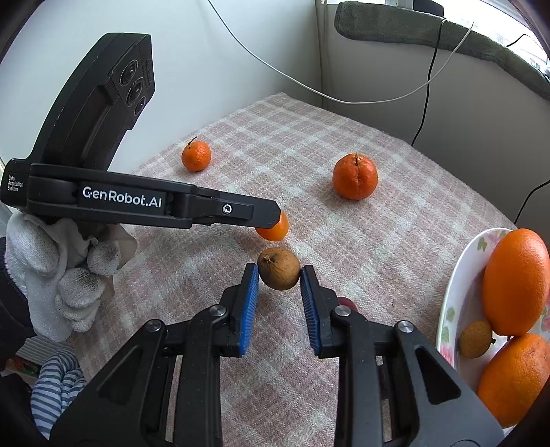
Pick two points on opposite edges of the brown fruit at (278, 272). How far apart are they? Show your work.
Real size: about 2.5 cm
Opposite edges: (278, 247), (278, 290)
Apparent size = 290 - 247 = 43 px
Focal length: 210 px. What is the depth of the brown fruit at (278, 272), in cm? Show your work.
Distance = focal length * real size / apparent size = 210 * 2.5 / 43 = 12.2 cm
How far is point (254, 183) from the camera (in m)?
0.211
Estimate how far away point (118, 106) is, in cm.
8.7
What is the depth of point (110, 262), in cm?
9.8
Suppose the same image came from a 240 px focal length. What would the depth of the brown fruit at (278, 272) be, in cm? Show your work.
Distance = focal length * real size / apparent size = 240 * 2.5 / 43 = 14.0 cm
